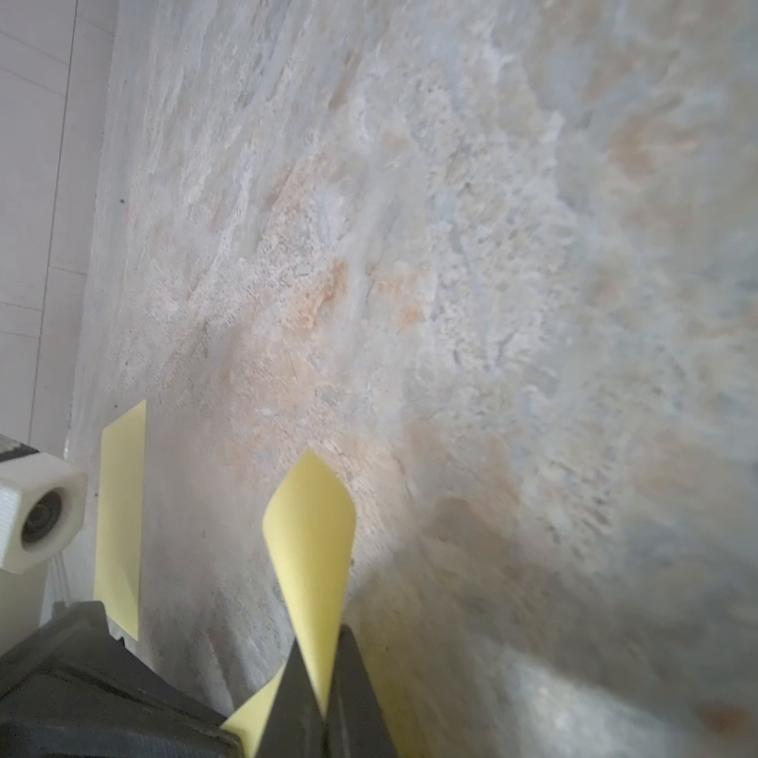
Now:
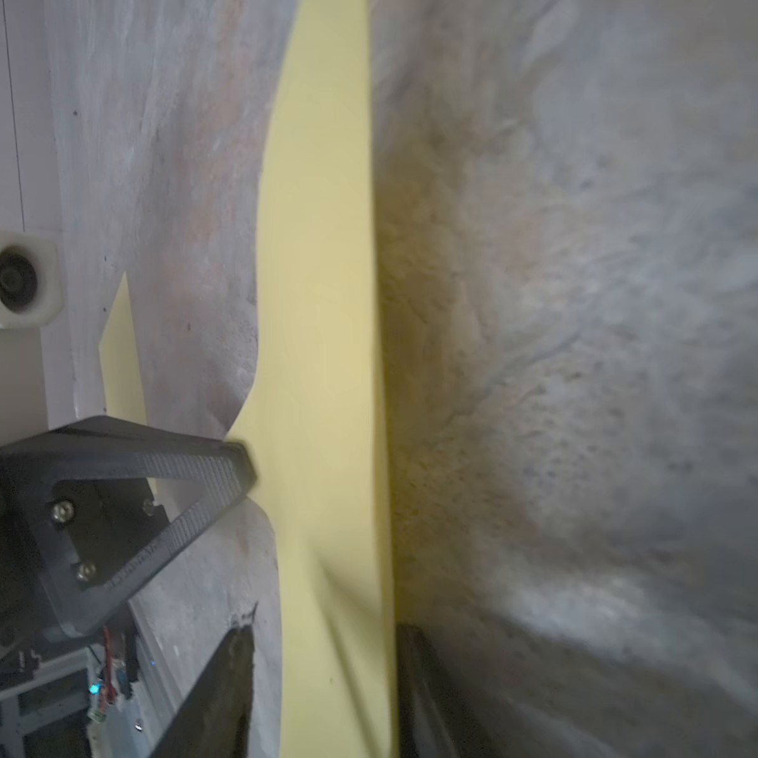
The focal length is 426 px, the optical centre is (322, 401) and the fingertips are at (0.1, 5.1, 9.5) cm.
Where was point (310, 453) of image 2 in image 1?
out of view
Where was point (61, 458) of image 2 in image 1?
[52, 732]
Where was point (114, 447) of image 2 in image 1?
[108, 722]
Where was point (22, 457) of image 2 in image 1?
[12, 728]
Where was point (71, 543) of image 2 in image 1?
out of view
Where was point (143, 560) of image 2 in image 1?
out of view
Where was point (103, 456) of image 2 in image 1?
[96, 733]
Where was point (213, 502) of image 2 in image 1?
out of view
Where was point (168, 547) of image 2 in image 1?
out of view
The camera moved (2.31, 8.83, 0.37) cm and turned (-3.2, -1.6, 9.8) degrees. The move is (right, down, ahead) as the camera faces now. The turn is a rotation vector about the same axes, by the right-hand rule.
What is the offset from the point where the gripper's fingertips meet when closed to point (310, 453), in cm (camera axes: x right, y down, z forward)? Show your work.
Same point in image 1: out of view, so can't triangulate
Depth by eye: about 11.5 cm
Right of the camera = (x - centre x) * depth / focal length = (310 - 322) * 11.5 / 426 = -0.3 cm
Down from the camera = (y - centre y) * depth / focal length = (453 - 401) * 11.5 / 426 = 1.4 cm
From the fingertips = (right, down, depth) - fingertips = (-0.3, 1.4, 11.5) - (0.1, 5.1, 9.5) = (-0.4, -3.7, 2.0) cm
Is that point where the fingertips would close? no
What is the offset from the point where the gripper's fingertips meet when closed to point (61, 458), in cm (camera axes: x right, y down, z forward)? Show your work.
Same point in image 1: (52, 732)
Lens distortion: small
Corrected for the turn = (52, 732) rotated by (3.2, 1.6, -9.8) degrees = (134, 728)
Parallax in y = 728 - 458 = 270 px
Pixels from centre = 728 - 401 = 327 px
Depth = (focal length * move down - pixels from centre * move ahead) / parallax = (426 * 8.83 - 327 * 0.37) / 270 = (3761.58 - 120.99) / 270 = 3640.59 / 270 = 13.5 cm
Right of the camera: about -8.2 cm
Down from the camera: about 1.6 cm
From the fingertips = (right, down, depth) - fingertips = (-8.2, 1.6, 13.5) - (0.1, 5.1, 9.5) = (-8.3, -3.5, 4.0) cm
Is that point where the fingertips would close? no
